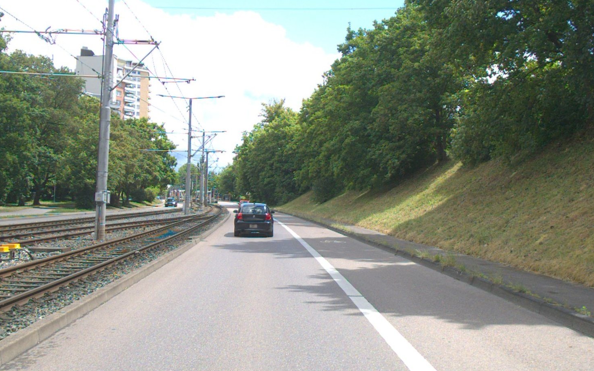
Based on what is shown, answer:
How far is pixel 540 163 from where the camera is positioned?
2514 centimetres

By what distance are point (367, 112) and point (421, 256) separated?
37.7 metres

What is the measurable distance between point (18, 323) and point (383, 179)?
43208 millimetres

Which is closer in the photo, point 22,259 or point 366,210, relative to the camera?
point 22,259

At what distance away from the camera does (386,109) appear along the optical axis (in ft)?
145

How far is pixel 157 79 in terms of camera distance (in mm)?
25077

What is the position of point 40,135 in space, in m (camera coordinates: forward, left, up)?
(68.21, 26.82, 4.98)

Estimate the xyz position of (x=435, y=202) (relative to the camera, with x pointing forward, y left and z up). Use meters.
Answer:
(31.12, -6.59, -0.77)

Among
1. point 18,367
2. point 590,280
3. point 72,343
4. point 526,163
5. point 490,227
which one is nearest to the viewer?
point 18,367

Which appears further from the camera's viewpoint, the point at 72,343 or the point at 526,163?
the point at 526,163

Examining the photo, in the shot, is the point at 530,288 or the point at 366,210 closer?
the point at 530,288

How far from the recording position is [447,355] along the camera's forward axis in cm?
666

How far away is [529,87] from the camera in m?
27.0

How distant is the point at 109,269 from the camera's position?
47.3ft

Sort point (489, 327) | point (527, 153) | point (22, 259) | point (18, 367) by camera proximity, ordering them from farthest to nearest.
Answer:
point (527, 153)
point (22, 259)
point (489, 327)
point (18, 367)

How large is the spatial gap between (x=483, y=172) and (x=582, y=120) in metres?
6.17

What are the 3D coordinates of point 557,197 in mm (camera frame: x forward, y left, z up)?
(18106, -7184, -301)

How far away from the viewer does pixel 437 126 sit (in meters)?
45.7

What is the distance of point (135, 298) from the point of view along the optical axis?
1012 centimetres

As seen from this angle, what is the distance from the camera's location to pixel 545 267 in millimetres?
13021

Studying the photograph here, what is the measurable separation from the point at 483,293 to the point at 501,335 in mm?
3500

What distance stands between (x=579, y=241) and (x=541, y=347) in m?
6.75

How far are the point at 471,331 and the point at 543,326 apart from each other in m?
1.06
